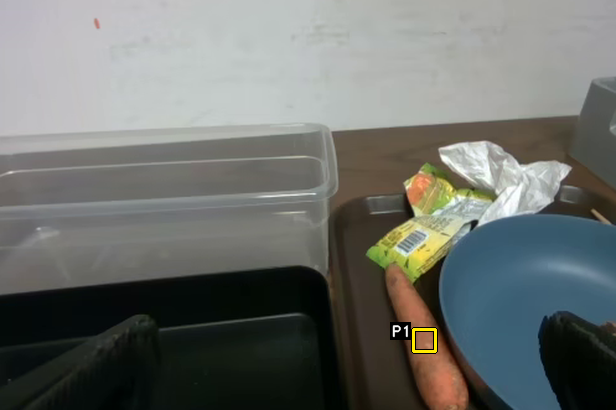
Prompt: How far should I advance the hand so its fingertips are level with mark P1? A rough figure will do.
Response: 119 millimeters

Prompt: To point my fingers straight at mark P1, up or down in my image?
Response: Down

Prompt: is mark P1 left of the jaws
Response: Nope

